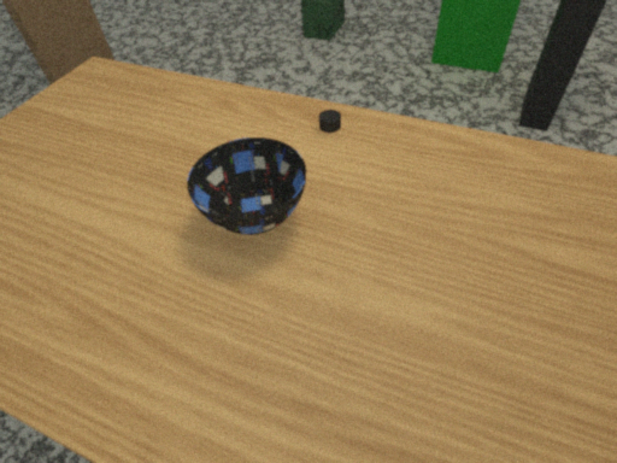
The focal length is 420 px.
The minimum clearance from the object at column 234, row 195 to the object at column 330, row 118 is 0.153 meters.
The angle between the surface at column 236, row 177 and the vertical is 34 degrees.
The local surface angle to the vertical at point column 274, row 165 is 28 degrees.
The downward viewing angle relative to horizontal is 50 degrees.
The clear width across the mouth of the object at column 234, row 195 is 0.166 meters.
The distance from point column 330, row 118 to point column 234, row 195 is 0.238 meters.
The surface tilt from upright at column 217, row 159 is 15 degrees.
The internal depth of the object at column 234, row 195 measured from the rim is 0.081 meters.
